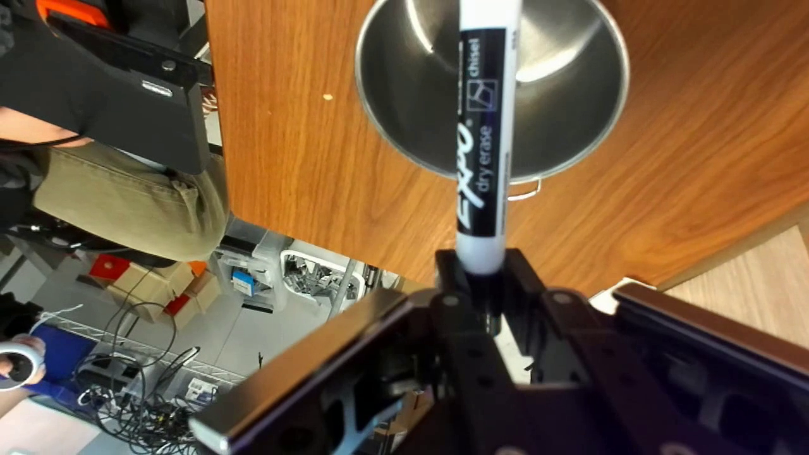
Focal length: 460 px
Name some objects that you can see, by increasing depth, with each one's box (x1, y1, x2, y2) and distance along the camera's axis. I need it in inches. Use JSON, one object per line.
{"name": "stainless steel bowl", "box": [355, 0, 629, 183], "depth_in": 8.2}
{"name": "black cable", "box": [73, 267, 200, 455], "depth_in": 51.5}
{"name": "cardboard box", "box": [107, 262, 194, 322], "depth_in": 60.5}
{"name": "cardboard box", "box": [186, 271, 221, 313], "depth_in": 67.8}

